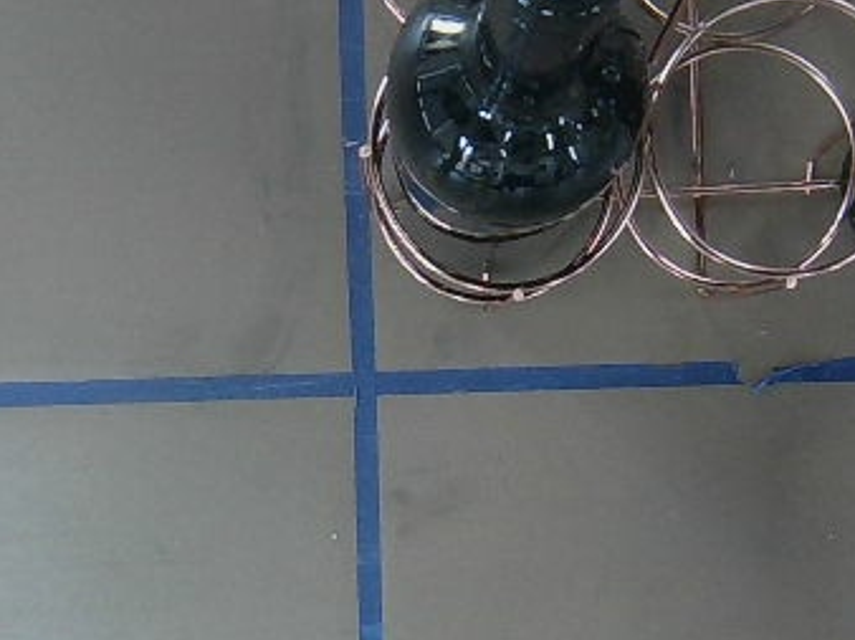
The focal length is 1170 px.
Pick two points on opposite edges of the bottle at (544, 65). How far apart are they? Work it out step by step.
Real size ≈ 6.8 cm
Opposite edges: (390, 65), (643, 65)
Size in pixels = 643 - 390 = 253 px
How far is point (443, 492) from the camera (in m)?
0.486
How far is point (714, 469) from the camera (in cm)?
48.4
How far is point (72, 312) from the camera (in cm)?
47.9
